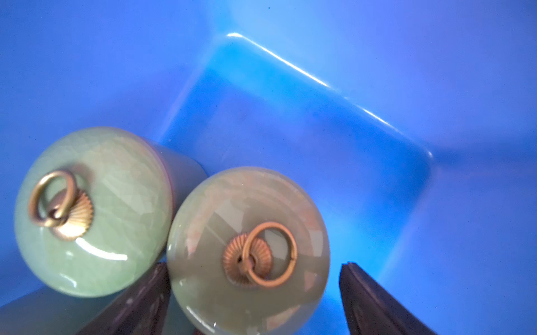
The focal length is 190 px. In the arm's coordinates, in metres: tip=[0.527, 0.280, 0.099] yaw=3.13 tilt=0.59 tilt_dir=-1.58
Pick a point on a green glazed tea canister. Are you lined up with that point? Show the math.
Green glazed tea canister: at (107, 186)
Spot straight below the gripper: (261, 274)
Gap right in the image: about -0.074 m
Gap up in the image: about 0.040 m
Image right, in the arm's axes = (cos(yaw), sin(yaw)) = (cos(3.13), sin(3.13)) = (-1.000, 0.012)
Image up, in the arm's axes = (-sin(yaw), cos(yaw)) = (-0.012, -1.000)
Move = gap right * image right + gap up * image up = -0.074 * (-1.000, 0.012) + 0.040 * (-0.012, -1.000) = (0.074, -0.041) m
Goal = tip + move = (0.527, 0.280) + (0.074, -0.041) = (0.601, 0.239) m
Length of the move = sqrt(0.074^2 + (-0.041)^2) = 0.085 m
Lined up (within 0.02 m)? 0.085 >= 0.02, so no
